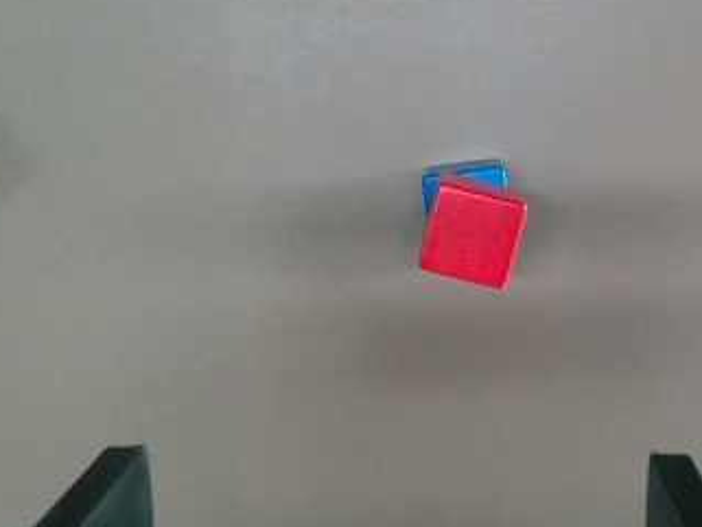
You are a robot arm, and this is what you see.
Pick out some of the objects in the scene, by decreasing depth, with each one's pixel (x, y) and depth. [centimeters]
1. blue cube: [488, 171]; 49.9 cm
2. red cube: [473, 230]; 45.4 cm

